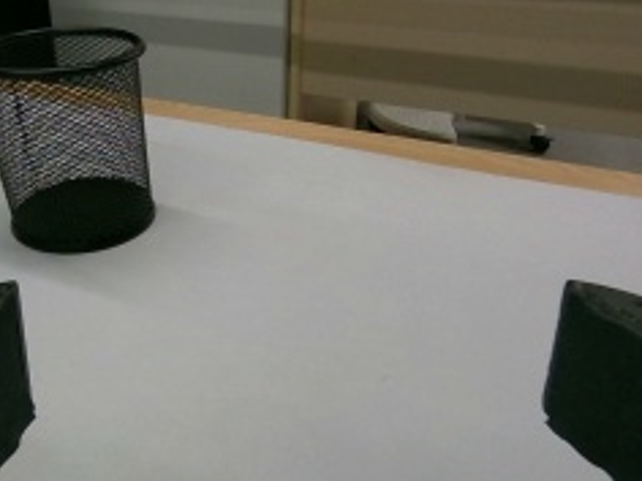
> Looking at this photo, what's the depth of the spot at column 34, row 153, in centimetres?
Roughly 27.0 cm from the viewpoint.
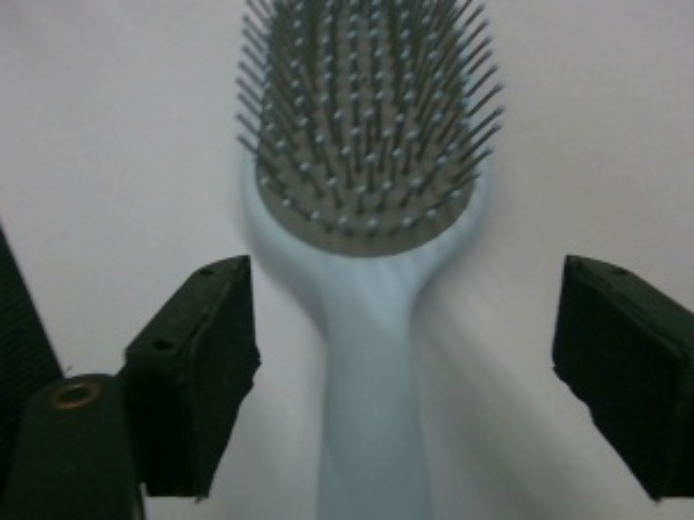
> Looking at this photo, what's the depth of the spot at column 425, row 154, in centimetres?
Roughly 14.1 cm from the viewpoint.
